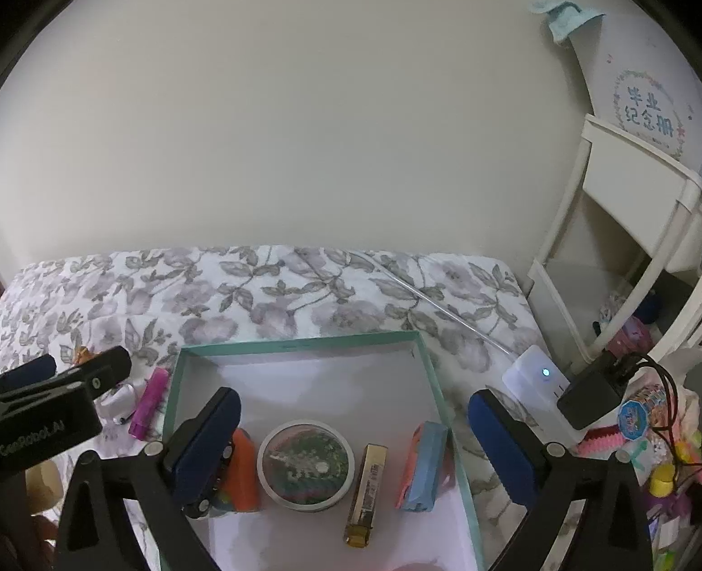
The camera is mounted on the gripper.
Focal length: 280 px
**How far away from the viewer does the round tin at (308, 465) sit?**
16.3 cm.

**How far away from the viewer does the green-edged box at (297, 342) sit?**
24.4 cm.

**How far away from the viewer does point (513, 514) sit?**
14.4 cm.

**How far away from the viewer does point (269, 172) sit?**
34.5 cm.

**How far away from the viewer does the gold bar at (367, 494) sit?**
15.2 cm.

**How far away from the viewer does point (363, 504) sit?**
14.6 cm.

